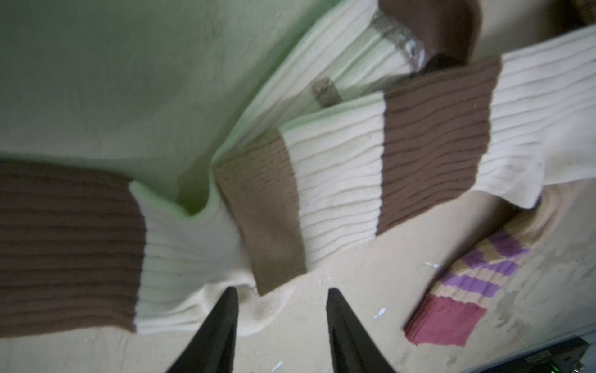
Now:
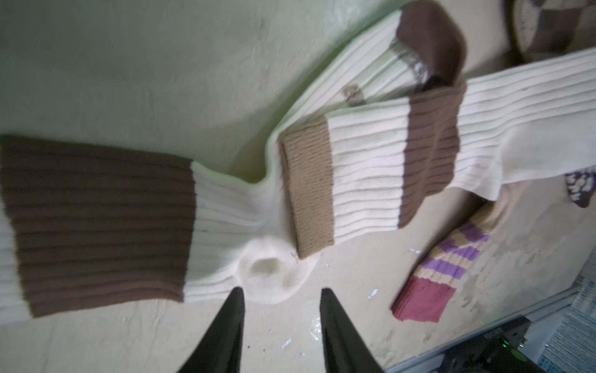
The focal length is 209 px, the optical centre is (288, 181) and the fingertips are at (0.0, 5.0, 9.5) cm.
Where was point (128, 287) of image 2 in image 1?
[74, 315]
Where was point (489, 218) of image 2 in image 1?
[529, 227]
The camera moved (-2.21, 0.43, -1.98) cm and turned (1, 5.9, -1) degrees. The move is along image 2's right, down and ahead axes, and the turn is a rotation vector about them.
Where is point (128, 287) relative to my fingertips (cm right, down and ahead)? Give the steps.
In image 1: (74, 315)
Lens distortion: small
With the camera's turn undone = (74, 315) rotated by (-1, -5.9, 1) degrees = (18, 333)
Shift in x = 18 − 128 = -110 px
Pixels from centre = 18 − 288 = -270 px
Depth = (focal length × move right − pixels from centre × move ahead) ÷ shift = (209 × (-2.21) − (-270) × (-1.98)) ÷ (-110) = (-461.89 − 534.6) ÷ (-110) = -996.49 ÷ (-110) = 9.1 cm
Right of the camera ≈ -7.0 cm
Down from the camera ≈ 4.4 cm
From the fingertips = (right, down, depth) − fingertips = (-7.0, 4.4, 9.1) − (0.0, 5.0, 9.5) = (-7.0, -0.6, -0.4) cm
Between the fingers? no
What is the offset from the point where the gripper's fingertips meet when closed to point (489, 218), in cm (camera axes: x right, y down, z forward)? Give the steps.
In image 1: (529, 227)
Lens distortion: small
With the camera's turn undone = (529, 227) rotated by (-1, -5.9, 1) degrees = (484, 230)
Shift in y = 230 − 218 = 12 px
Pixels from centre = 230 − 181 = 49 px
Depth = (focal length × move down − pixels from centre × move ahead) ÷ shift = (209 × 0.43 − 49 × (-1.98)) ÷ 12 = (89.87 − (-97.02)) ÷ 12 = 186.89 ÷ 12 = 15.6 cm
Right of the camera ≈ 15.1 cm
Down from the camera ≈ 2.6 cm
From the fingertips = (right, down, depth) − fingertips = (15.1, 2.6, 15.6) − (0.0, 5.0, 9.5) = (15.1, -2.4, 6.1) cm
Between the fingers? no
